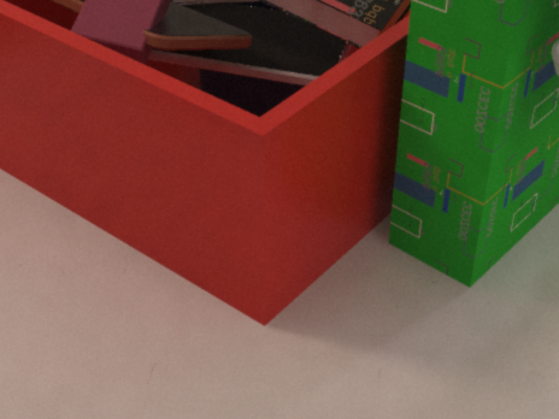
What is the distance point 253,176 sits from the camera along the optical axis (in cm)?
44.7

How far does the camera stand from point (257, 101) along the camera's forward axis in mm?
634

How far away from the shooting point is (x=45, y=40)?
1.644ft

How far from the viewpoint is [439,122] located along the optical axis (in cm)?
48.2

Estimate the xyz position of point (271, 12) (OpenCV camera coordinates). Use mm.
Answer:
(-5, -131, 640)

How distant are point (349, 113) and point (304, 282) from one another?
0.316 ft

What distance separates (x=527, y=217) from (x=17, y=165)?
30.3 cm

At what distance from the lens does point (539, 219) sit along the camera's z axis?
0.57 m

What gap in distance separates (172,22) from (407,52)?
162mm

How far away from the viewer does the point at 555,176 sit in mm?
556

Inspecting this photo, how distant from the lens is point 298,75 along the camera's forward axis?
1.921 ft

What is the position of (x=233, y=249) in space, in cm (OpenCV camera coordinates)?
(-2.3, 2.0, 48.8)

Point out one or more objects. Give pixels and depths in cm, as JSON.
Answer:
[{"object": "block", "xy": [125, 6], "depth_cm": 54.8}]

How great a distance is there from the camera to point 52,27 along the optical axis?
1.653 feet
